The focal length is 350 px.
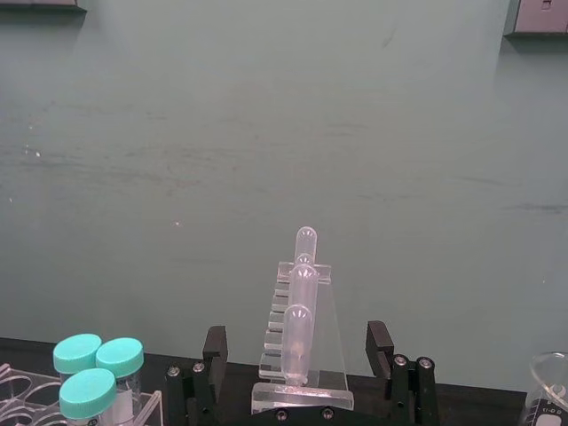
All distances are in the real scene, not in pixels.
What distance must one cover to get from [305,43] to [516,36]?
0.38 meters

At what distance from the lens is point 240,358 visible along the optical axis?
2.933 feet

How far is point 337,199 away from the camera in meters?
0.74

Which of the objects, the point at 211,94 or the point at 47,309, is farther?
the point at 47,309

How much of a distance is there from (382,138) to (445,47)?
19.7cm

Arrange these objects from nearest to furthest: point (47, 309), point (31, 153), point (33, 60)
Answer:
point (33, 60)
point (31, 153)
point (47, 309)

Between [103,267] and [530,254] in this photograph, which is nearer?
[530,254]

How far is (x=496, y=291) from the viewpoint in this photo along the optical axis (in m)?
0.78

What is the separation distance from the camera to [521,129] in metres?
0.67

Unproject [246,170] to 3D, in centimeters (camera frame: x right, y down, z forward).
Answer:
(-7.7, -9.2, 74.6)

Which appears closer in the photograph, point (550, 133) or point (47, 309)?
point (550, 133)

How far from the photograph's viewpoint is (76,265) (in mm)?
843

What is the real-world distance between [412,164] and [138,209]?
0.60 m

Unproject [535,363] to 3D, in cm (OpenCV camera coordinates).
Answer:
(21.9, 12.9, 29.9)

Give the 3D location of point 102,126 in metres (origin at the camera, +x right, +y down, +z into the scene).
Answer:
(-0.388, -0.189, 0.748)

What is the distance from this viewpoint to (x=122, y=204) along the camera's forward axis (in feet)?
2.60

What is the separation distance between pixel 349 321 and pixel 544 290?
434mm

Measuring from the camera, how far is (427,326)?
82.3cm

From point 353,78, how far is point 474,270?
1.600ft

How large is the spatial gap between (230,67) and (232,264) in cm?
42.6

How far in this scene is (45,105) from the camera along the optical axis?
747mm

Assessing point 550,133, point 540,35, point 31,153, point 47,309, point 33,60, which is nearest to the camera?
point 540,35

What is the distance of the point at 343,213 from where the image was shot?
2.472 feet
